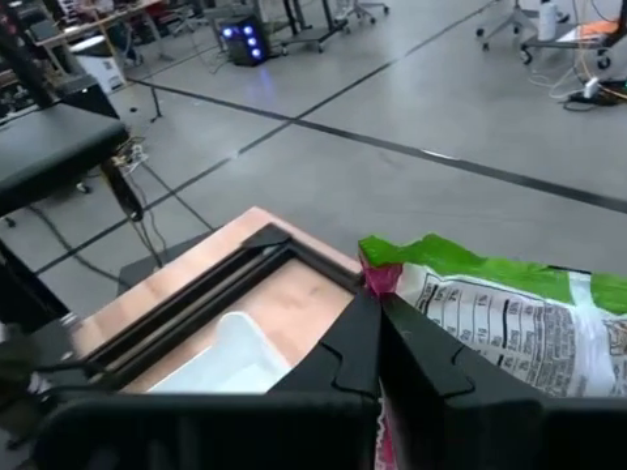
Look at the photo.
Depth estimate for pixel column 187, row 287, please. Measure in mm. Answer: 622mm.
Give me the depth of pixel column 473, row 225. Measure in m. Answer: 1.831m.
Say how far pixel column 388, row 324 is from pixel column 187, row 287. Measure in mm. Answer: 575mm.
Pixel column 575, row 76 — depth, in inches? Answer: 103.3in.
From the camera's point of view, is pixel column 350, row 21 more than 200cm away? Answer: Yes.
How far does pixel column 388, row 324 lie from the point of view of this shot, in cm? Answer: 8.4cm.
